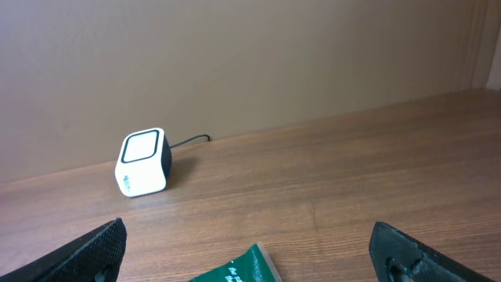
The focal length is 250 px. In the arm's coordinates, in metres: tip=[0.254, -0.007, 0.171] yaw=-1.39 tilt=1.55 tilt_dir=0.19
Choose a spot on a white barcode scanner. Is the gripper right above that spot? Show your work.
White barcode scanner: at (142, 163)
Spot straight below the gripper: below the image
Offset right in the image ≈ -0.226 m
Offset up in the image ≈ 0.326 m
Image right, in the arm's axes = (cos(yaw), sin(yaw)) = (cos(-1.39), sin(-1.39)) = (0.180, -0.984)
Image up, in the arm's axes = (-sin(yaw), cos(yaw)) = (0.984, 0.180)
Move = offset right * image right + offset up * image up = -0.226 * (0.180, -0.984) + 0.326 * (0.984, 0.180) = (0.280, 0.281) m
Target = tip + move = (0.254, -0.007) + (0.280, 0.281) = (0.534, 0.274) m
Distance to move = sqrt(0.280^2 + 0.281^2) = 0.397 m
Lined up (within 0.02 m)? 0.397 >= 0.02, so no
